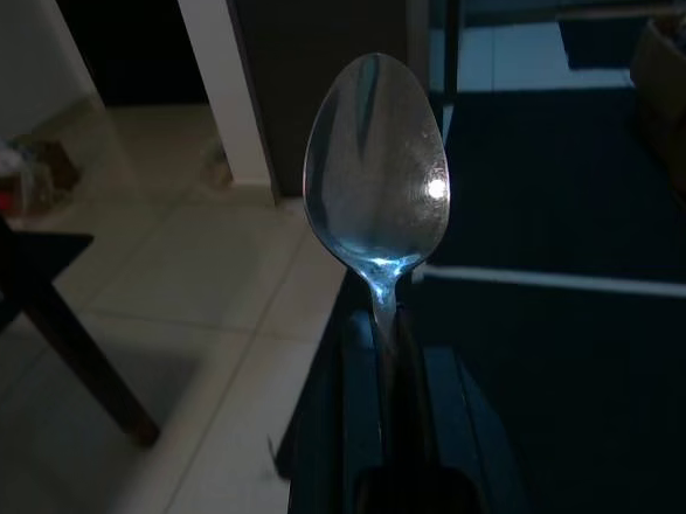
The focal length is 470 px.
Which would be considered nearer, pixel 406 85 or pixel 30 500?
pixel 406 85

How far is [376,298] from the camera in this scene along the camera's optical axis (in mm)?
106

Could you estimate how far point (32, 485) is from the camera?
0.889 m

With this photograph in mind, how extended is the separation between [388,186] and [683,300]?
112.5 centimetres

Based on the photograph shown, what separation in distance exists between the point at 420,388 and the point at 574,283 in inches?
44.59

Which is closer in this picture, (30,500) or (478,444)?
(478,444)

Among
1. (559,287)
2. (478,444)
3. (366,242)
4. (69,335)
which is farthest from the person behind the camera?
(559,287)

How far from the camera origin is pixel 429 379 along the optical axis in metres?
0.079

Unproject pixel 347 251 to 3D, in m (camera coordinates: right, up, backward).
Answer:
(0.001, 0.001, -0.120)

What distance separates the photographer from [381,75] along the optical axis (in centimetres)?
13.0

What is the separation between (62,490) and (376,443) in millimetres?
1047

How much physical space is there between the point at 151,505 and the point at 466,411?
940 mm

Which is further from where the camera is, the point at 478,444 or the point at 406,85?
the point at 406,85

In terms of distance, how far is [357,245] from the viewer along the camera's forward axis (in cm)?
11.9

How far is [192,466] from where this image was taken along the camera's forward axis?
878 mm

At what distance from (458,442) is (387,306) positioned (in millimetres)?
37

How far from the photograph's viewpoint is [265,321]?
1.136 metres

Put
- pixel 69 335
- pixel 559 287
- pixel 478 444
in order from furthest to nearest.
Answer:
pixel 559 287, pixel 69 335, pixel 478 444

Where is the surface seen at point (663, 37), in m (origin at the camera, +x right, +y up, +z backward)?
(0.899, 0.615, -1.366)

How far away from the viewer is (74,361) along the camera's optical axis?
0.766 meters

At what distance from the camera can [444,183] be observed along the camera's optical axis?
0.133 m

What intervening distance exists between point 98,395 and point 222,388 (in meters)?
0.254

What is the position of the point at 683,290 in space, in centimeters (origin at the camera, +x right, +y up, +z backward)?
(71.9, -7.1, -102.6)
